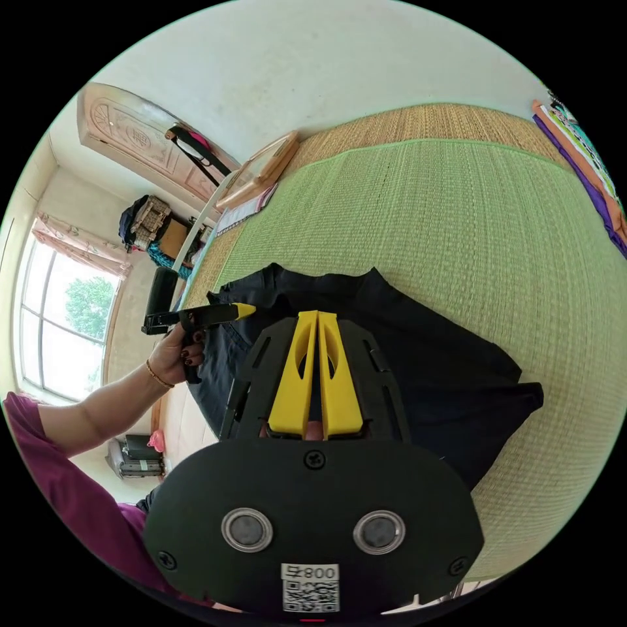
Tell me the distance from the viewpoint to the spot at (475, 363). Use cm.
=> 15.5
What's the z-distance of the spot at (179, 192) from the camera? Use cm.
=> 134.8
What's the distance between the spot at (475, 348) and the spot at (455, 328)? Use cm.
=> 3.4
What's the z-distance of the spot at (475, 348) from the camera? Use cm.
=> 16.0
